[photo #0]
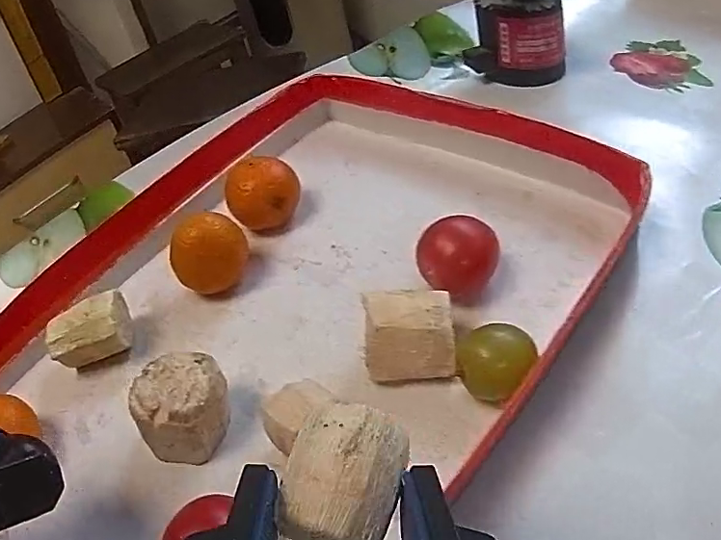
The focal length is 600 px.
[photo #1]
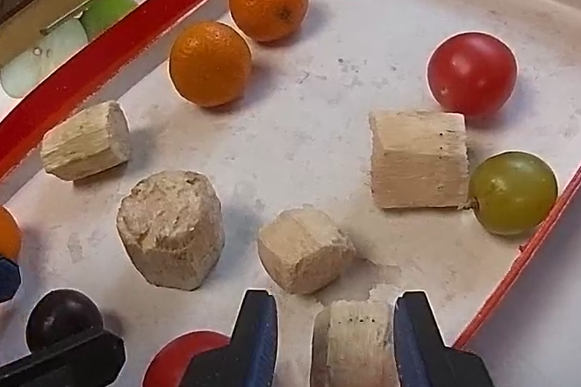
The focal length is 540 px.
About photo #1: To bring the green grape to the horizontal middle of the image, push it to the left.
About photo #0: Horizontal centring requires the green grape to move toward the left.
